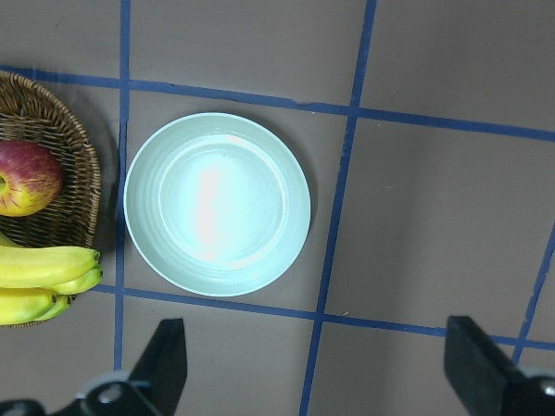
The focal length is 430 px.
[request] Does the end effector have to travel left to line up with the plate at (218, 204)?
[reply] Yes
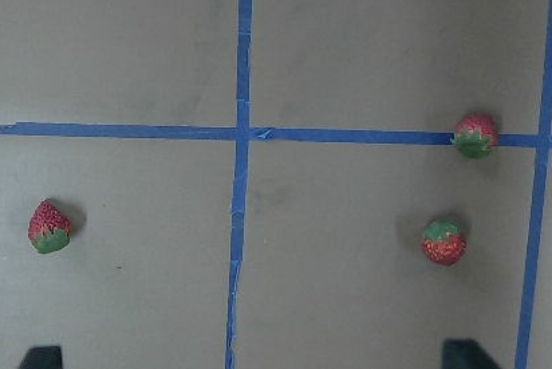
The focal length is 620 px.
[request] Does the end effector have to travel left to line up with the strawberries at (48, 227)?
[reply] Yes
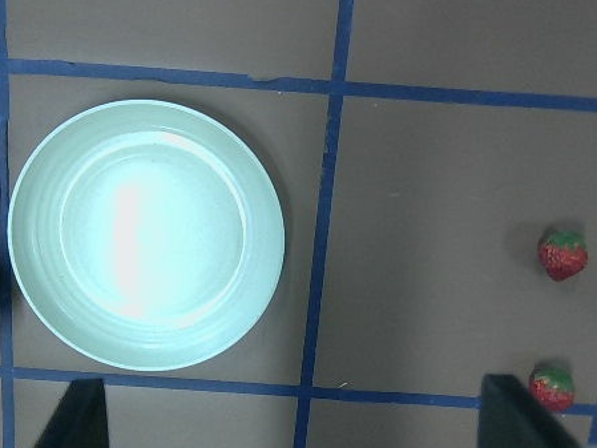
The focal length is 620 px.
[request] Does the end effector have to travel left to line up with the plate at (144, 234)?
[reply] Yes
